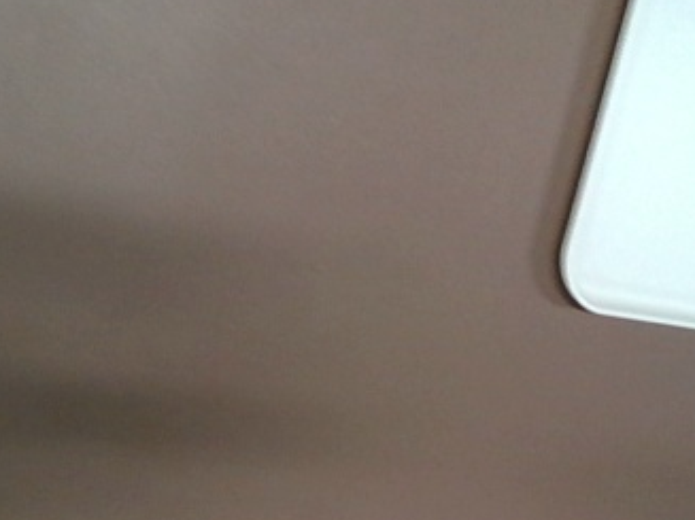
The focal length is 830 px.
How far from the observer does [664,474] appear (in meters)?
0.52

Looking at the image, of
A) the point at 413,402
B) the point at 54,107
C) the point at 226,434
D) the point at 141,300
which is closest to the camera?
the point at 54,107

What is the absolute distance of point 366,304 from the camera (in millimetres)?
420

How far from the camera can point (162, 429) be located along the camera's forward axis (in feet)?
1.30

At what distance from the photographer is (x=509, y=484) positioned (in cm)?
47.5

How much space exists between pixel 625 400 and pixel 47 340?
330mm

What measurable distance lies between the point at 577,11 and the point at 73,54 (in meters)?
0.24

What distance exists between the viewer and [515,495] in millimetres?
477

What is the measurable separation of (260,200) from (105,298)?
8.4 cm

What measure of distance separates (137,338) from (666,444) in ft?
1.10

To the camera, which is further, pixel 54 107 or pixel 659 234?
pixel 659 234

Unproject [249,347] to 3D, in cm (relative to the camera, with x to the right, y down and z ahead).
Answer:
(-4.8, 4.3, 40.3)

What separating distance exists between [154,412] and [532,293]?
0.691ft

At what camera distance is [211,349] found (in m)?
0.40

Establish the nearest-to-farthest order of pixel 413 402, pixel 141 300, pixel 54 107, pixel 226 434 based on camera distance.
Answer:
pixel 54 107 → pixel 141 300 → pixel 226 434 → pixel 413 402

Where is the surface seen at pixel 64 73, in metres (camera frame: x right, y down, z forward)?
(-0.116, -0.076, 0.353)

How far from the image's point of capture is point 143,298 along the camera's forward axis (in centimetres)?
38.2

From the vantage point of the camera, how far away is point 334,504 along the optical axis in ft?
1.44

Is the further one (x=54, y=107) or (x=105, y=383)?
(x=105, y=383)

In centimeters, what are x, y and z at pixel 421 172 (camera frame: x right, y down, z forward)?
(3.7, -4.2, 41.5)

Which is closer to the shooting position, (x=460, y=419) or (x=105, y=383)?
(x=105, y=383)

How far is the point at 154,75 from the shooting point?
0.36 meters

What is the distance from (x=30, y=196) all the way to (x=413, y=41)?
187mm
